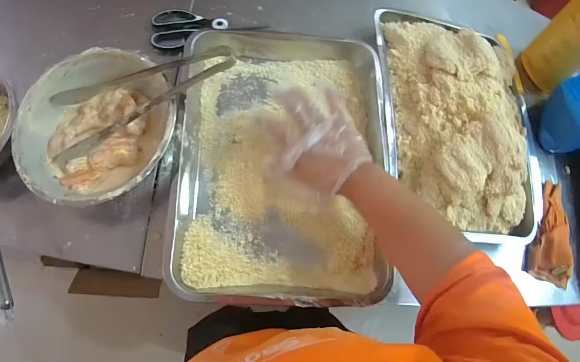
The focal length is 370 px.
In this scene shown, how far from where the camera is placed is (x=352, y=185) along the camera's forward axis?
1.365ft

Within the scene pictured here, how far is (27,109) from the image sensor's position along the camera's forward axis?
411 millimetres

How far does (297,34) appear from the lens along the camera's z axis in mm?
540

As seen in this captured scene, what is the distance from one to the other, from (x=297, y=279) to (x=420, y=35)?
424mm

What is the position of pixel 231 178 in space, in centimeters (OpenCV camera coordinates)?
(-7.6, -0.3, 48.0)

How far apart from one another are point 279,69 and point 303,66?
3.9 cm

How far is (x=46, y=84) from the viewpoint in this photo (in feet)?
1.42

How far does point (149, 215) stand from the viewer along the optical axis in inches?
18.14

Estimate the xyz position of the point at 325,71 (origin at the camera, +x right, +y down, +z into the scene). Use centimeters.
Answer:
(5.9, -17.0, 56.0)

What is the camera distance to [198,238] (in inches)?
17.79

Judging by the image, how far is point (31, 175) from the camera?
1.282 feet

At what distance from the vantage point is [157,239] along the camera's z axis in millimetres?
462

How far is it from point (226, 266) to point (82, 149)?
246mm

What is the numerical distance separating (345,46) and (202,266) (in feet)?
1.29

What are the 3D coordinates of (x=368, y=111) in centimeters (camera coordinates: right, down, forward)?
(11.9, -10.2, 53.5)

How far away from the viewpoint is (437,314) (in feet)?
1.01
